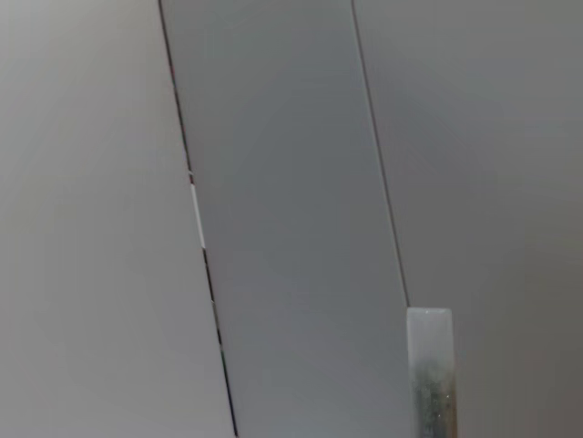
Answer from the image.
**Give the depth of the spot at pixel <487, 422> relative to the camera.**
0.500 m

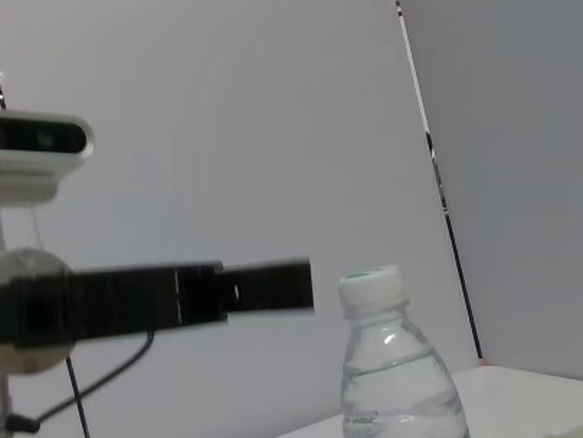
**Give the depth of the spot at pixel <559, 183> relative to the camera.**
0.757 m

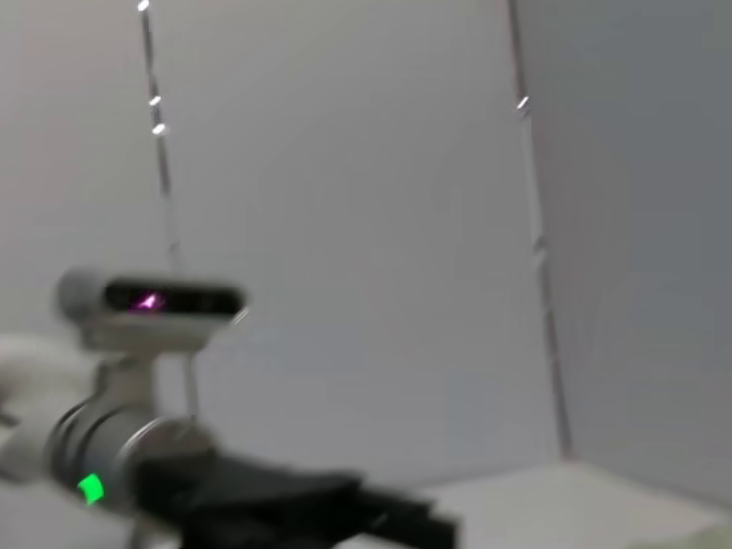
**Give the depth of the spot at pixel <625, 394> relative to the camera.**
0.835 m

